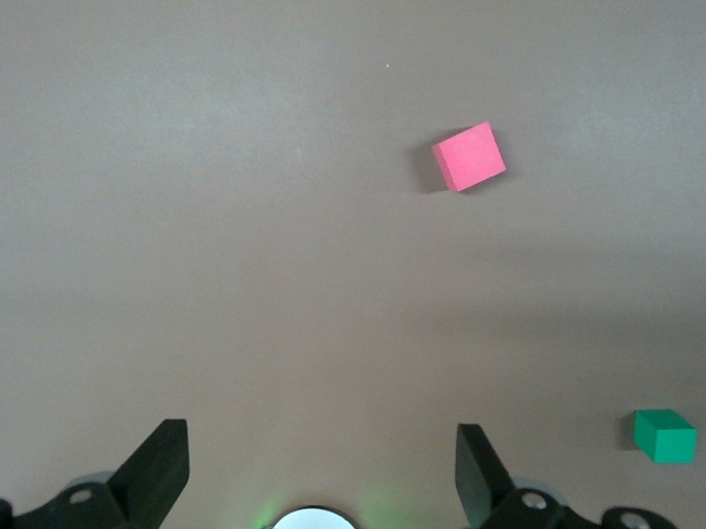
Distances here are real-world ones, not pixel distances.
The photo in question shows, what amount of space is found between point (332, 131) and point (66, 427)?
59.3 centimetres

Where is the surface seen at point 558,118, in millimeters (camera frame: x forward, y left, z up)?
(562, -251, 179)

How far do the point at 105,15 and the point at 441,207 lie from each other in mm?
481

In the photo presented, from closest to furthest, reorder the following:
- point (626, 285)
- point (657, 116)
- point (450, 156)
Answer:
1. point (450, 156)
2. point (657, 116)
3. point (626, 285)

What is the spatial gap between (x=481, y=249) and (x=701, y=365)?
345 millimetres

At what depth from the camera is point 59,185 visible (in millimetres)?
610

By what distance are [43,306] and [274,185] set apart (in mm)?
382

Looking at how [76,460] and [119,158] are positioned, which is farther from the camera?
[76,460]

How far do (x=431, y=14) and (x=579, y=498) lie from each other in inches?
27.45

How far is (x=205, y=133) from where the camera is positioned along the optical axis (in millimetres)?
587

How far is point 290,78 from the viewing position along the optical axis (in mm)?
569

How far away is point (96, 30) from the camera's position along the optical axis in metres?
0.569

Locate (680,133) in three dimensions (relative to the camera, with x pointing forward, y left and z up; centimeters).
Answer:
(55.8, -40.0, 16.0)

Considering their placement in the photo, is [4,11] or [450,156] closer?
[450,156]

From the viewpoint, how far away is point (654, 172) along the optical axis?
56.8 cm

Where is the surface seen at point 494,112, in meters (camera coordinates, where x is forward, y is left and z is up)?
(0.565, -0.174, 0.187)

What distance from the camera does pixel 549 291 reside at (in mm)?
604

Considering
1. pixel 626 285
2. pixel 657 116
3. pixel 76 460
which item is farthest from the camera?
pixel 76 460

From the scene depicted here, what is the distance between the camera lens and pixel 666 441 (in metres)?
0.583

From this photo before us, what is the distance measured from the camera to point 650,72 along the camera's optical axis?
1.792 ft

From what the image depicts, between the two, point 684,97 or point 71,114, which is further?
point 71,114

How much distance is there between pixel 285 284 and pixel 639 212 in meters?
0.466

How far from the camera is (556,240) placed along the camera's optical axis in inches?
23.27
